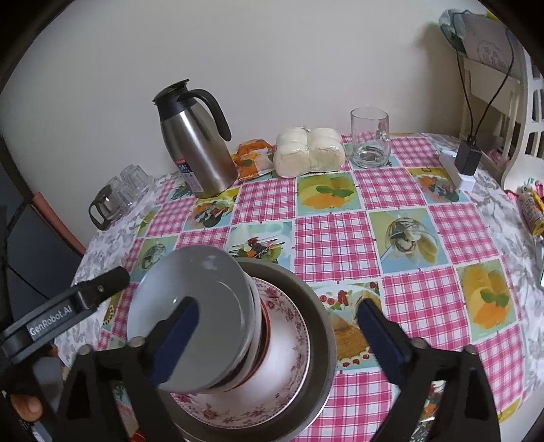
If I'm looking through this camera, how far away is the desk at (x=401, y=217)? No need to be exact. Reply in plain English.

The distance between the camera and the desk at (x=401, y=217) comes out to 30 cm.

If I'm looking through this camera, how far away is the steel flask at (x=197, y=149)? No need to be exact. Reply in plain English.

The distance between the camera and the steel flask at (x=197, y=149) comes out to 38 cm.

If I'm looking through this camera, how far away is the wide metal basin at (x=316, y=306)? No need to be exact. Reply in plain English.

The distance between the camera and the wide metal basin at (x=316, y=306) comes out to 20 cm.

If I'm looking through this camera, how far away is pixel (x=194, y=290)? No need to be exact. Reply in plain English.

The distance between the camera and pixel (x=194, y=290) comes out to 15 cm.

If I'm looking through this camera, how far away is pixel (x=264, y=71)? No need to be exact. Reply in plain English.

The distance between the camera and pixel (x=264, y=71) comes out to 40 cm.

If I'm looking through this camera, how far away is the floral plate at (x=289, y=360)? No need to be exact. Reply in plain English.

The distance between the camera and the floral plate at (x=289, y=360) comes out to 19 cm.

